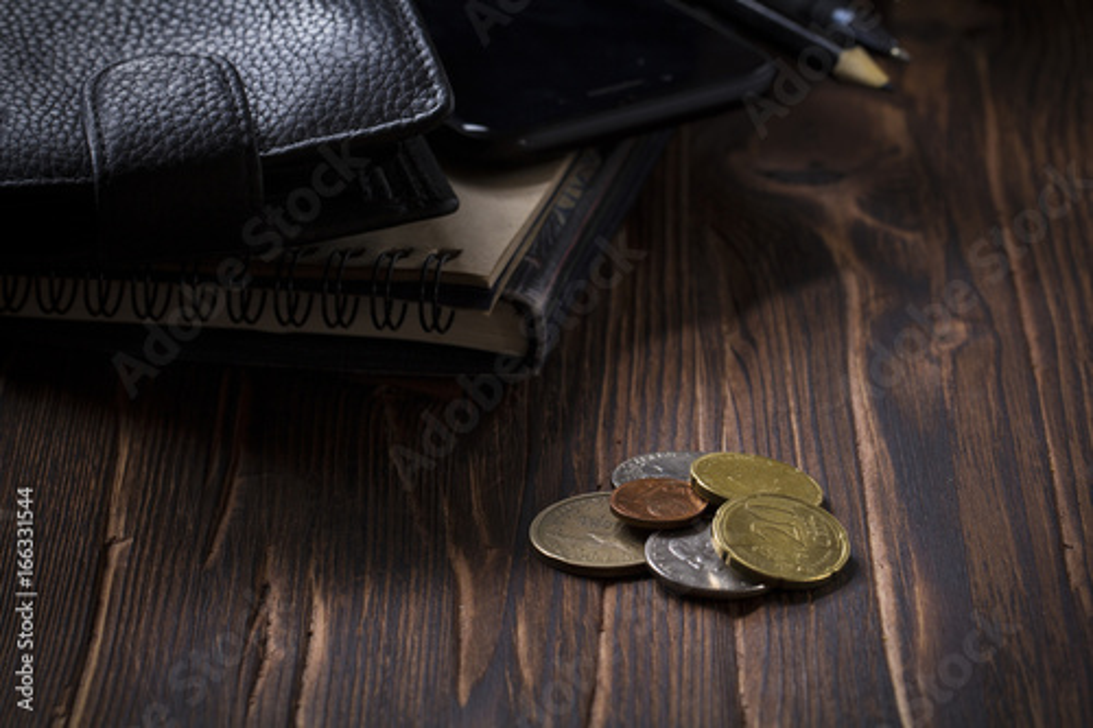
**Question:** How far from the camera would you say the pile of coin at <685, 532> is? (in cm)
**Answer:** 32.1

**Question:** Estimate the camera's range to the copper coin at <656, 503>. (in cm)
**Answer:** 32.3

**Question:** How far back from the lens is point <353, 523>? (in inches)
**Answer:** 12.8

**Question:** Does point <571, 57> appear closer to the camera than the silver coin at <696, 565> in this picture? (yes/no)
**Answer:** no

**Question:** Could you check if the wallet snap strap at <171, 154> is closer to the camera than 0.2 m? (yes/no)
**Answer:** no

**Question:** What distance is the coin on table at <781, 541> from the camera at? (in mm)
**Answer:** 314

